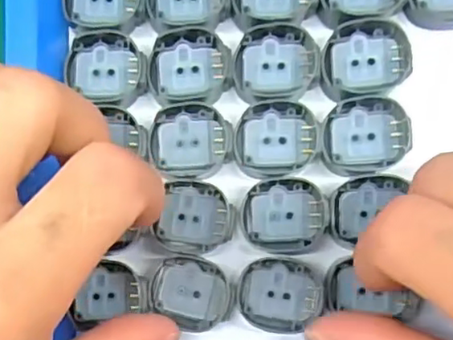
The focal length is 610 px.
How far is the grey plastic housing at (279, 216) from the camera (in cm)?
20.8
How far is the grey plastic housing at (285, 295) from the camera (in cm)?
20.8
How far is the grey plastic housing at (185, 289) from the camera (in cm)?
21.1
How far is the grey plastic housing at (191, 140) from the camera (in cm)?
21.1
